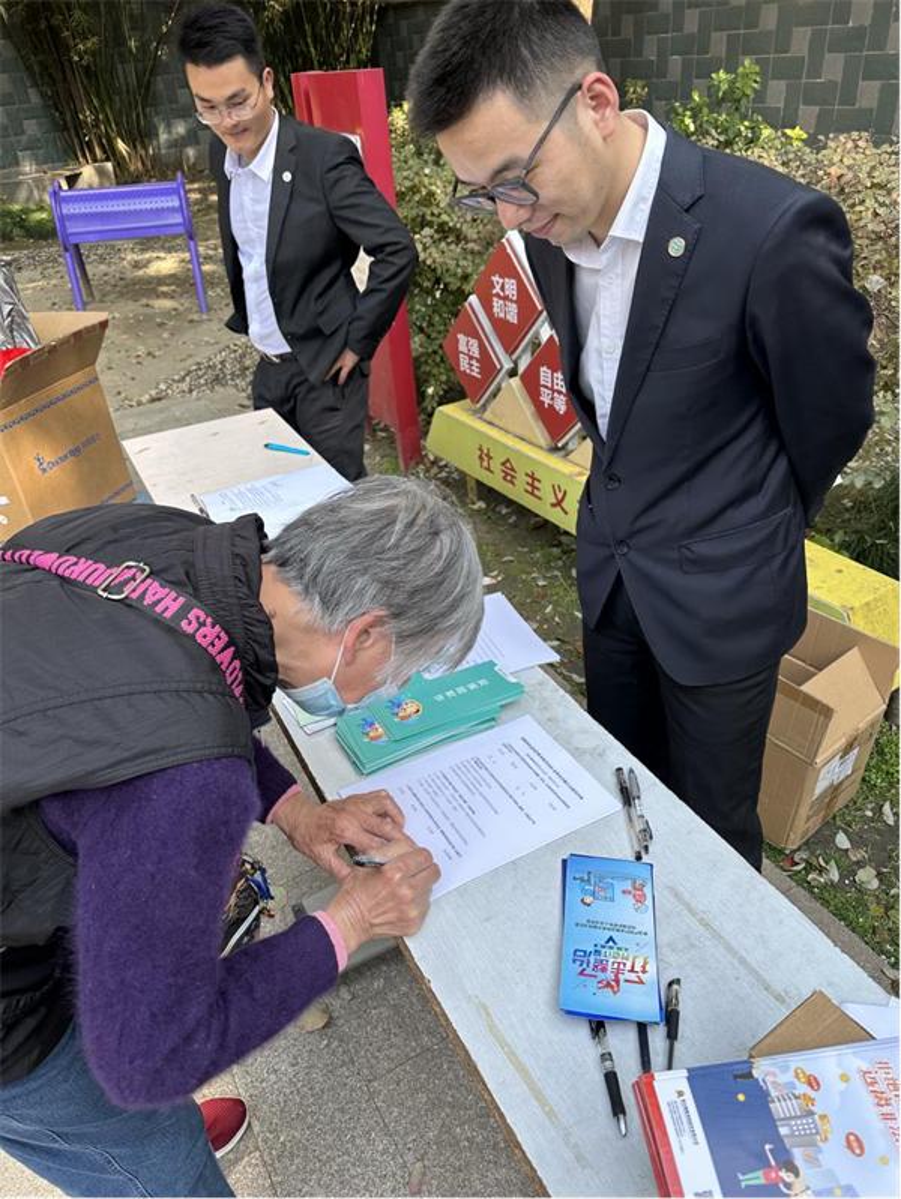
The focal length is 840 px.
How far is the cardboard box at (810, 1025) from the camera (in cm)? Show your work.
Edge pixels: (748, 1056), (871, 1036)
Actual size ≈ 14.1 cm
Size in pixels = √((871 - 748)² + (1056 - 1036)²) = 125 px
Distance = focal length × actual size / size in pixels = 840 × 14.1 / 125 = 94.8 cm
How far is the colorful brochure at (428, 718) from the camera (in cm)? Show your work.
Edge pixels: (342, 750), (515, 679)
Actual size ≈ 34.8 cm
Size in pixels = √((515 - 342)² + (750 - 679)²) = 187 px
Distance = focal length × actual size / size in pixels = 840 × 34.8 / 187 = 156.3 cm
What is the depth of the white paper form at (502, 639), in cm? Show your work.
Edge pixels: (465, 658), (559, 658)
Actual size ≈ 20.2 cm
Size in pixels = 559 - 465 = 94 px
Distance = focal length × actual size / size in pixels = 840 × 20.2 / 94 = 180.5 cm
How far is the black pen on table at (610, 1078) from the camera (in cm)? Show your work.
Edge pixels: (596, 1021), (625, 1136)
Actual size ≈ 14.1 cm
Size in pixels = √((625 - 596)² + (1136 - 1021)²) = 119 px
Distance = focal length × actual size / size in pixels = 840 × 14.1 / 119 = 99.5 cm
